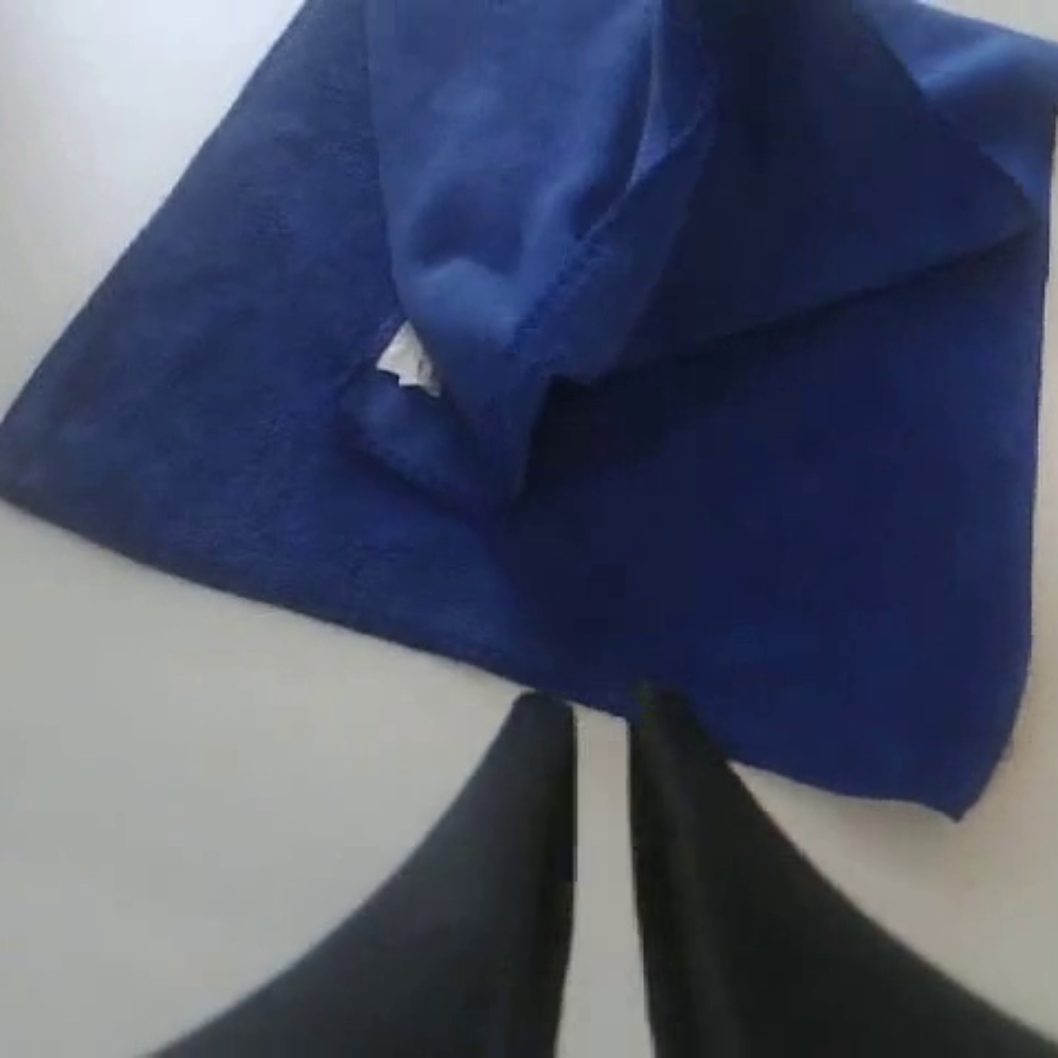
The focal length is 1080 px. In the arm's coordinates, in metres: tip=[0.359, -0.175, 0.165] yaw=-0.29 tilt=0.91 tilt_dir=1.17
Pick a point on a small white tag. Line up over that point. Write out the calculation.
Small white tag: pixel (406, 360)
Spot straight below the gripper: (492, 958)
Gap right in the picture ≈ -0.033 m
Gap up in the picture ≈ 0.161 m
Picture right, in the arm's axes = (cos(yaw), sin(yaw)) = (cos(-0.29), sin(-0.29)) = (0.958, -0.286)
Picture up, in the arm's axes = (-sin(yaw), cos(yaw)) = (0.286, 0.958)
Move = gap right · picture right + gap up · picture up = -0.033 · (0.958, -0.286) + 0.161 · (0.286, 0.958) = (0.014, 0.164) m
New position = tip + move = (0.359, -0.175) + (0.014, 0.164) = (0.373, -0.011) m
Length of the move = √(0.014² + 0.164²) = 0.165 m
Lined up before the move (within 0.02 m)? 0.165 ≥ 0.02, so no
